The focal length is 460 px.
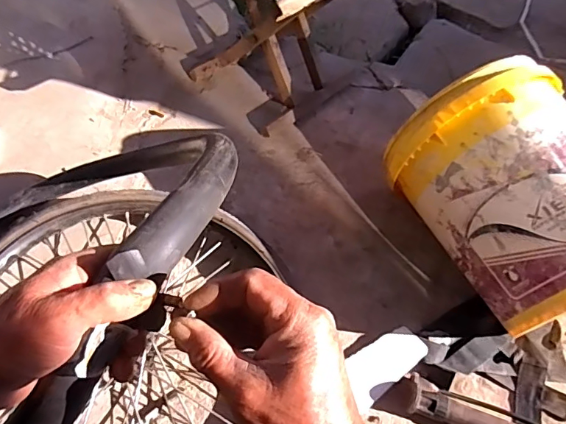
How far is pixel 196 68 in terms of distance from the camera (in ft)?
3.697

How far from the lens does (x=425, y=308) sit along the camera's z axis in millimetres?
831

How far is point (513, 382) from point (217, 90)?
0.865m

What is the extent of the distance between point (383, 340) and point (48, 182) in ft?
2.154

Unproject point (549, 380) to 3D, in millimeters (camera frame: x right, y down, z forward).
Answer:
(430, 277, 790)

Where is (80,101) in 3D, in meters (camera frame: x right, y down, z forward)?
(-0.467, -0.253, 1.023)

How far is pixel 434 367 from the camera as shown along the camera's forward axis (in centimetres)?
74.7

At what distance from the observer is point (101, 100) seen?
3.424 feet

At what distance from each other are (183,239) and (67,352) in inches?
4.14

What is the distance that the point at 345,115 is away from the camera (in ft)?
3.684

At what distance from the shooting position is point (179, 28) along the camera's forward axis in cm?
127.1

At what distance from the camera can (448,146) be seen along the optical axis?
759 millimetres

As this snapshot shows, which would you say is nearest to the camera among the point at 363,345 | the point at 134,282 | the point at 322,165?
the point at 134,282

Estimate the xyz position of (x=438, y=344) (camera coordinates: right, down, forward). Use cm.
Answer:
(25.3, 22.1, 78.5)

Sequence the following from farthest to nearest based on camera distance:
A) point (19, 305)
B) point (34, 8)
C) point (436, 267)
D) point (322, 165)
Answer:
1. point (34, 8)
2. point (322, 165)
3. point (436, 267)
4. point (19, 305)

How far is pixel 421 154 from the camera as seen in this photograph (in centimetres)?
79.0

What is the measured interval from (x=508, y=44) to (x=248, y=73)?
103.5cm

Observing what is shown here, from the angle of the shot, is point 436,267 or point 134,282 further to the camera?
point 436,267

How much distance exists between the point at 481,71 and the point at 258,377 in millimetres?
679

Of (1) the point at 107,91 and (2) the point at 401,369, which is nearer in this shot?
(2) the point at 401,369

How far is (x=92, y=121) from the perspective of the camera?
997mm

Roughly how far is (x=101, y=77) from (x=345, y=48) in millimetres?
785

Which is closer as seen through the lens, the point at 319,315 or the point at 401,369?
the point at 319,315
